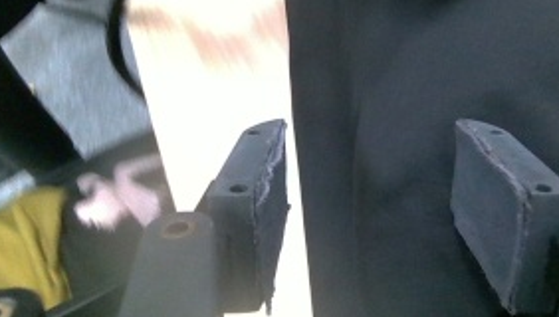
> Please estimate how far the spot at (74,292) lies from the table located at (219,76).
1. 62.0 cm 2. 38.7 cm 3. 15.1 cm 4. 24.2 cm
3
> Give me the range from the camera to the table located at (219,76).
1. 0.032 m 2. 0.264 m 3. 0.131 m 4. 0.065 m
2
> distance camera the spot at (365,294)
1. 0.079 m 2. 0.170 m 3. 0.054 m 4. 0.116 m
2
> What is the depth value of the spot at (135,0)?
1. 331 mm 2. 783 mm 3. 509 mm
1
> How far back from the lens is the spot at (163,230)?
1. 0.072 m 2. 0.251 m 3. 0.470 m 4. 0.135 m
1
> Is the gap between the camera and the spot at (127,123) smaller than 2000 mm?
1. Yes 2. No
1
